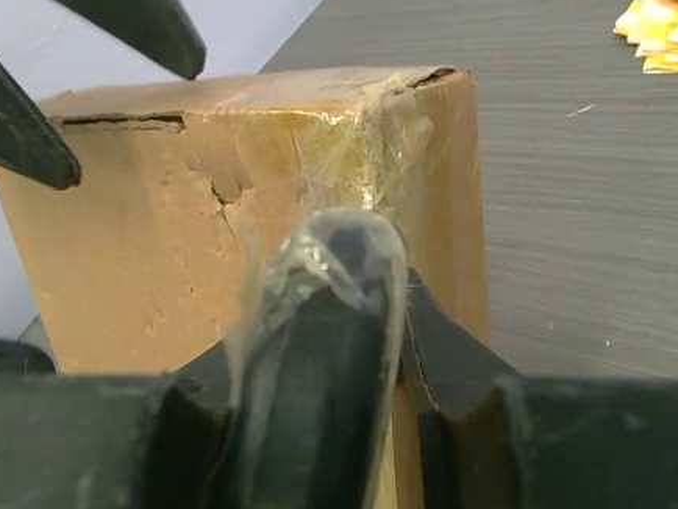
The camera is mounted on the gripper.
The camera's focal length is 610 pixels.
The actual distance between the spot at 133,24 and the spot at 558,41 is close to 17.4 inches.
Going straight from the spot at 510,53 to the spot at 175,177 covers 18.3 inches.
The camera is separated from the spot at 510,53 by 21.6 inches.
